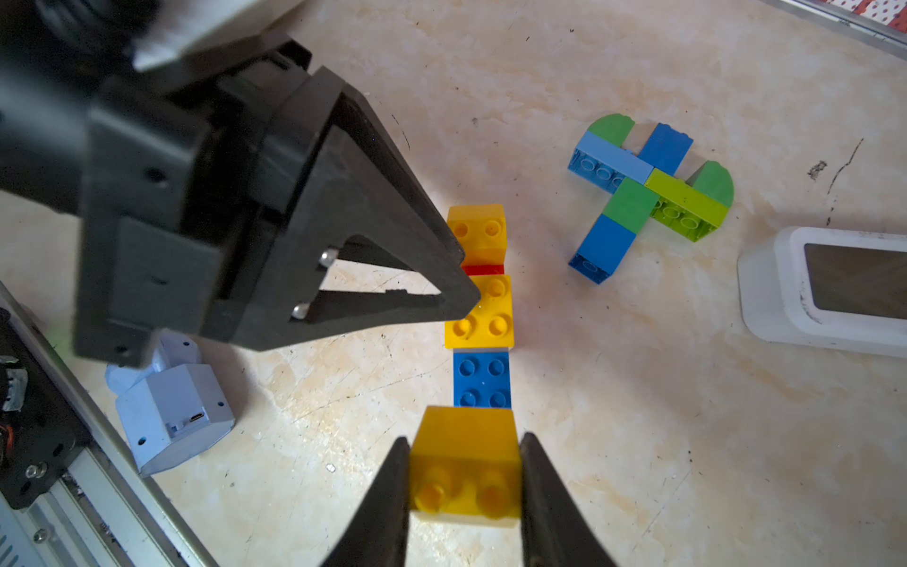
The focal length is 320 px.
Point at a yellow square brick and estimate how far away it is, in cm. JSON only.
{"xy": [476, 223], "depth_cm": 16.7}
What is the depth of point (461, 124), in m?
0.331
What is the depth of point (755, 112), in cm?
30.3
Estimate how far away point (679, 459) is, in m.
0.240
